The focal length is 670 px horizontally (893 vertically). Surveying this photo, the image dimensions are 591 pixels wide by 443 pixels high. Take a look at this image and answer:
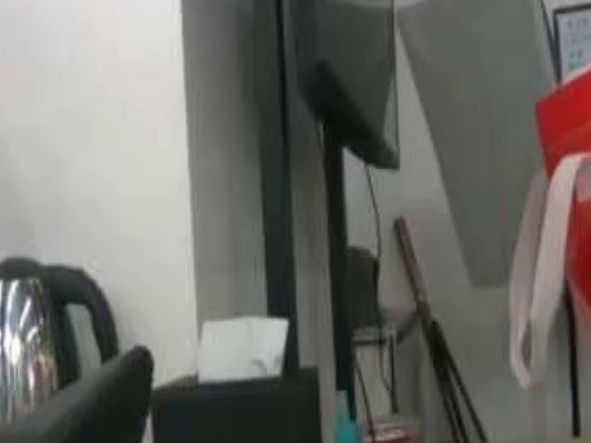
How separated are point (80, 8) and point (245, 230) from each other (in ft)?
1.172

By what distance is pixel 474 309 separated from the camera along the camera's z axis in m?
3.192

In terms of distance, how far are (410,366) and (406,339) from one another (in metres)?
0.150

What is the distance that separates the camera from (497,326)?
316.2cm

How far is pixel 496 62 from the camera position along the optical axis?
172.2cm

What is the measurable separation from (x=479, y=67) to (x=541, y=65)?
0.637 feet

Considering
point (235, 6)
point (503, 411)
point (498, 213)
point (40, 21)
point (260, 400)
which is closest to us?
point (260, 400)

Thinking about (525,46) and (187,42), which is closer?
(187,42)

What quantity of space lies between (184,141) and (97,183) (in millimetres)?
142

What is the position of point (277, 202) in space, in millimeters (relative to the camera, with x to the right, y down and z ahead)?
(-24, -18, 1082)

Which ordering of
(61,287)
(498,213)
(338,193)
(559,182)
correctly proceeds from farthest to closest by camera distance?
(498,213) → (338,193) → (61,287) → (559,182)

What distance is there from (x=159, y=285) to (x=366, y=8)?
57.6 cm

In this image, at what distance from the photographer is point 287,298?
1.079 m

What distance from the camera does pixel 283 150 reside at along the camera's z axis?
3.562ft

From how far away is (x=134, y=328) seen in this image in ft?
3.322

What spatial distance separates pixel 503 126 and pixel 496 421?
1736 millimetres

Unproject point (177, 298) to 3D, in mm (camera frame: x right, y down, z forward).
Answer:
(-166, 86, 997)

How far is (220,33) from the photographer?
1.132 metres

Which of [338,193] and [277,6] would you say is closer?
[277,6]

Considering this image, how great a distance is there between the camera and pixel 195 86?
103.4 cm

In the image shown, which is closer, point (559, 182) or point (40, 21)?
point (559, 182)

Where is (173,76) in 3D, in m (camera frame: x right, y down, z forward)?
(-0.169, -0.151, 1.008)

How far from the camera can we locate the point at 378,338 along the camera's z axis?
6.674ft
